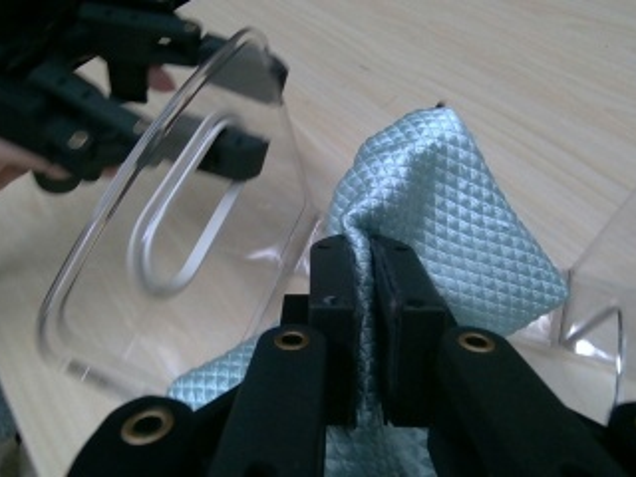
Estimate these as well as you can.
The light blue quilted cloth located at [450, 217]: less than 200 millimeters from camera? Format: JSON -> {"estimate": true}
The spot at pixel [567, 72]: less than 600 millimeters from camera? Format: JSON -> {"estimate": true}
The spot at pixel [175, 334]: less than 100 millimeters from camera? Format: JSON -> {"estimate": false}
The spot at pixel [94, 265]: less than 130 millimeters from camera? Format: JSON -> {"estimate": false}
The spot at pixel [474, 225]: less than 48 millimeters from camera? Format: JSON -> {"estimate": false}
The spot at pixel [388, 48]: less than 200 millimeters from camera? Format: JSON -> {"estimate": false}
